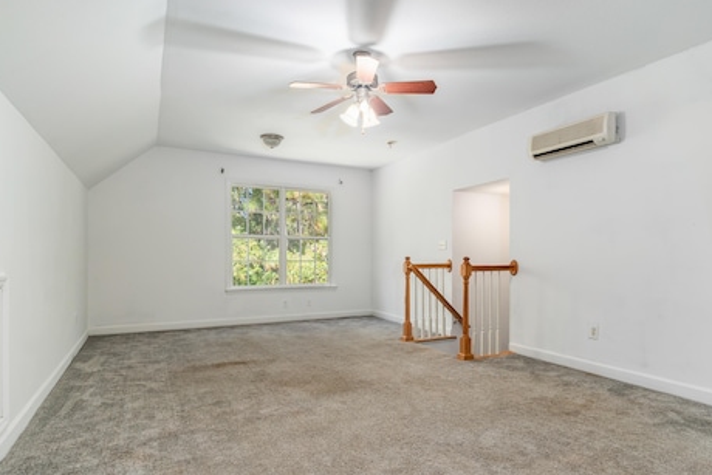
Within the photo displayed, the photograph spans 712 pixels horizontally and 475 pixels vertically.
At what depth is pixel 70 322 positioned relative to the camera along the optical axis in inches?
175

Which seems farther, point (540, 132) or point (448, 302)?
point (448, 302)

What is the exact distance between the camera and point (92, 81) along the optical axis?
9.81 feet

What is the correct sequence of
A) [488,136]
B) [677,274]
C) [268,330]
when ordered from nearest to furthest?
[677,274], [488,136], [268,330]

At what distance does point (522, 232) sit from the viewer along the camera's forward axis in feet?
14.7

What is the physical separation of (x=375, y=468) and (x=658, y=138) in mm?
3239

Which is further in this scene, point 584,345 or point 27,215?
point 584,345

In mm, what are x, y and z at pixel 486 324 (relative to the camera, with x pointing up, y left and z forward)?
(-1201, -1815, 5702)

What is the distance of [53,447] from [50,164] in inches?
88.2

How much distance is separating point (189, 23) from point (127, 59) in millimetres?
490

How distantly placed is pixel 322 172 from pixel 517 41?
4.58 meters

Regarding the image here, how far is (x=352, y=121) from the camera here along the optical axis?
3.83 meters

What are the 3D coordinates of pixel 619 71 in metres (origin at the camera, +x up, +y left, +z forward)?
(1.38, -2.21, 3.51)

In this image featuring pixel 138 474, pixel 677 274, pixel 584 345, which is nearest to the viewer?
pixel 138 474

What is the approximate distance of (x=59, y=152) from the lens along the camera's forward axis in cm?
387

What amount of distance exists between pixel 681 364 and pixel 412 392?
2.05 meters

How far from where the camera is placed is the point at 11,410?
250 centimetres

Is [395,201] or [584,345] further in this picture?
[395,201]

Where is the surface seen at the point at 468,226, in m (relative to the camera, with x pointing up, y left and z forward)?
(0.14, -1.54, 5.73)

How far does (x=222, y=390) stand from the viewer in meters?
3.36

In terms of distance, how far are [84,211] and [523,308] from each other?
5.34m

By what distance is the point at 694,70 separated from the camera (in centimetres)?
306

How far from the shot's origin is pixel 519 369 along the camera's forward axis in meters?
3.85
